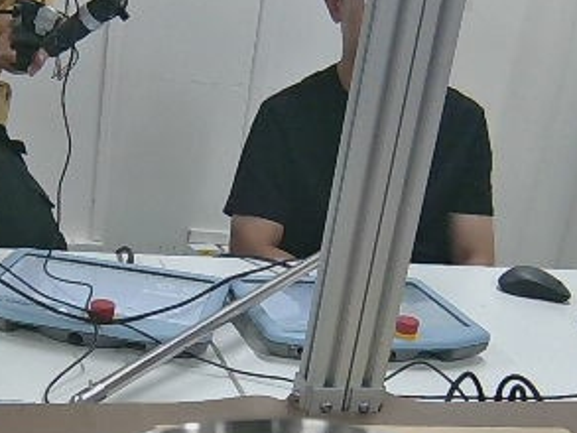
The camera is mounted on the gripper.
### How far is the point at (320,359) from me, looking through this camera?
~27.3 inches

### Looking at this photo, would you say the point at (93,315) is nearer to the camera than the point at (444,77)? (Y/N)
N

### What depth does the camera see the point at (156,327) at?
~40.3 inches

### Depth of the point at (136,73) from the viewer?
~99.7 inches

### I want to know how far the point at (440,304) is from the camera.
~49.4 inches

